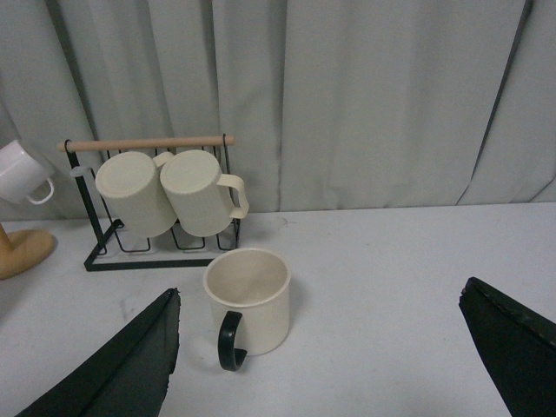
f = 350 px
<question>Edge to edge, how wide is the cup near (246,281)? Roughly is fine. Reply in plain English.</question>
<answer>The physical width of the cup near (246,281) comes out to 3 inches.</answer>
